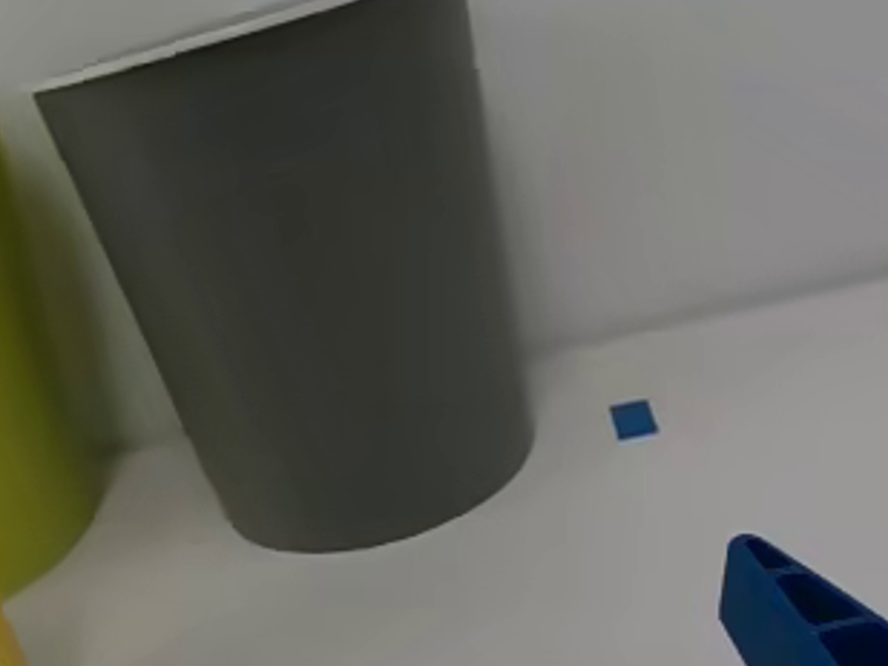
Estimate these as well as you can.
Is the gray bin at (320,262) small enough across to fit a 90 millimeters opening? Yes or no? no
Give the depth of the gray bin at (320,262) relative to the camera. 44.8 centimeters
